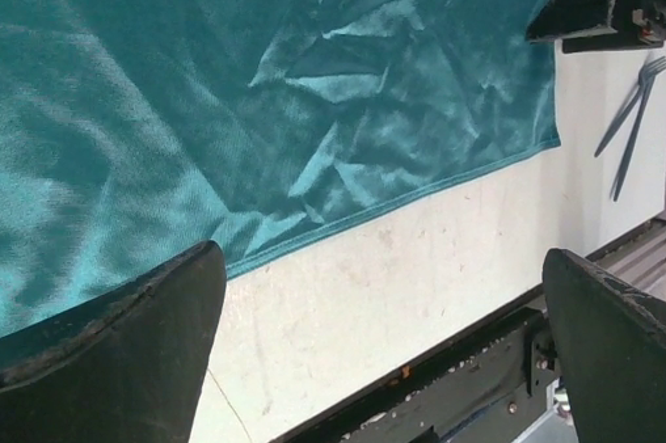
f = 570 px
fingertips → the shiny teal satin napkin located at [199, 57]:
0.19 m
